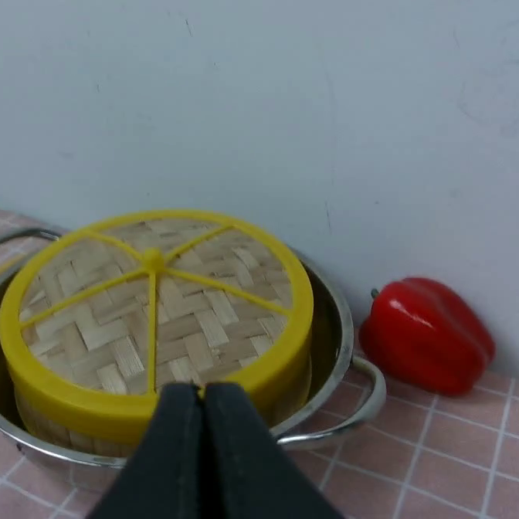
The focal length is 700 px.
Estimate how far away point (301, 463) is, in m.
0.49
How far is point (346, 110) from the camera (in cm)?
52.1
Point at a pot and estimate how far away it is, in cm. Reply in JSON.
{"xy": [89, 469], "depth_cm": 42.2}
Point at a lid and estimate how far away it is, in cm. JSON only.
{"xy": [158, 300], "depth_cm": 48.7}
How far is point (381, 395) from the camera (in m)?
0.43
